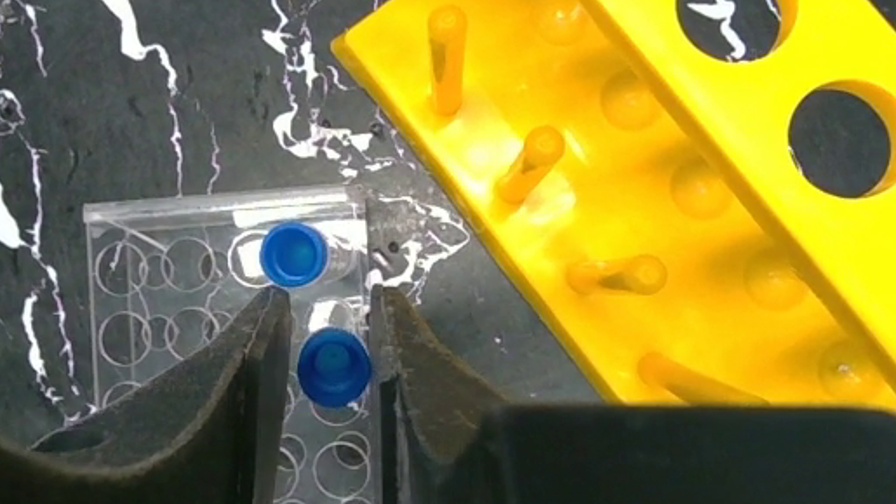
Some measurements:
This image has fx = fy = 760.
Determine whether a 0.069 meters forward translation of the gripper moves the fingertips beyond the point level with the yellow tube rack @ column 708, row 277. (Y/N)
Y.
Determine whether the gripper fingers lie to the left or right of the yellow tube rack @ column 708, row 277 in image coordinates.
left
